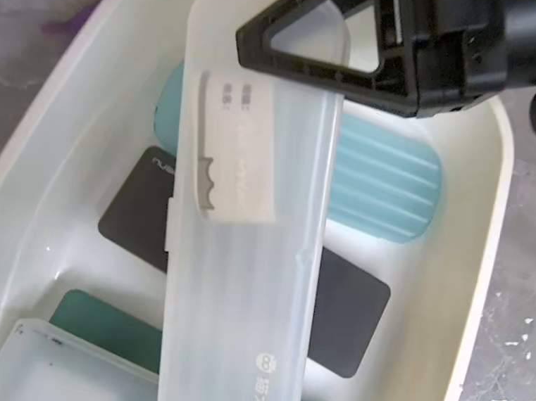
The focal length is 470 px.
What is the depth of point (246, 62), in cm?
20.2
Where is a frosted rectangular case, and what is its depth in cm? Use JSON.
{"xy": [260, 124], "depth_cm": 21.1}
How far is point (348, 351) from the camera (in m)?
0.322
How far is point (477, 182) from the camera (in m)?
0.335
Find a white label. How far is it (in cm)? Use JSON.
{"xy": [232, 95], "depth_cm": 21.1}
